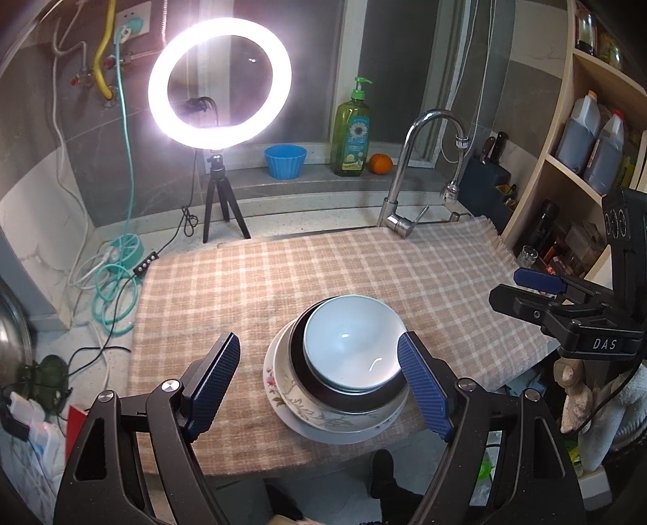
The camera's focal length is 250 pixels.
[request] Compared with the pale blue bowl at pixel column 349, row 339, is the bench at pixel column 242, row 290 closer to the camera?
[reply] no
[request] How much larger is the depth of the floral plate at pixel column 278, row 402 than that of the dark-rimmed bowl at pixel column 297, row 363? A rough figure will do. Reply in plain English.
[reply] I'd say 36 millimetres.
[request] The spot at column 277, row 120 is how far from the camera? A rough figure will do. Reply in plain English.
[reply] I'd estimate 592 millimetres.
[request] Checking: how far is the floral plate at pixel column 278, row 402 from the pale blue bowl at pixel column 349, row 339? A rough figure will do. Reply in plain English.
[reply] Around 123 millimetres, point to point.
[request] the spot at column 282, row 57 or the spot at column 405, row 227 nearer to camera
Reply in plain English.
[reply] The spot at column 282, row 57 sits closer.
[request] So how far away from us is the spot at column 196, row 77 in this picture? A rough figure will do. Reply in plain English.
[reply] Roughly 412 millimetres from the viewpoint.
[request] What depth does the camera see the spot at column 336, row 212 at? A rough figure will do. Reply in plain English.
[reply] 674 millimetres.
